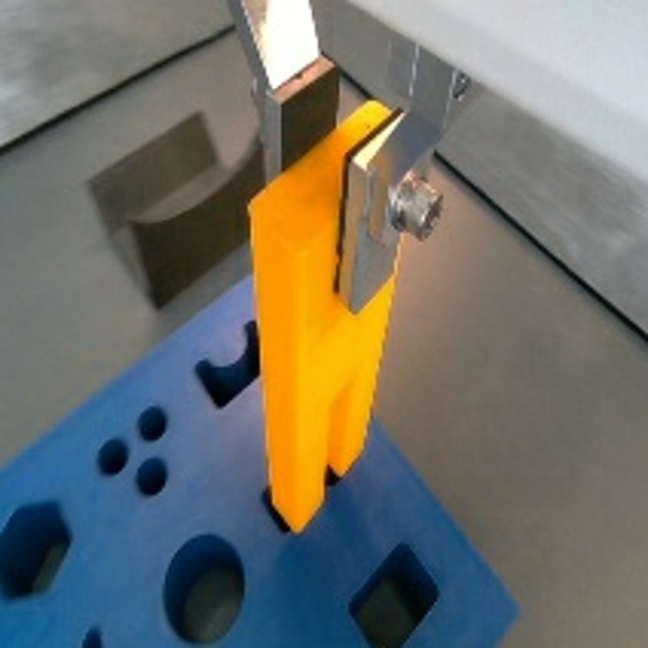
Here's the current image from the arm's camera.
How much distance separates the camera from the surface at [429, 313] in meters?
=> 0.398 m
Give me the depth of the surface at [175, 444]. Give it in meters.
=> 0.280 m
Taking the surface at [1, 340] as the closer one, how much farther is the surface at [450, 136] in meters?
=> 0.111 m
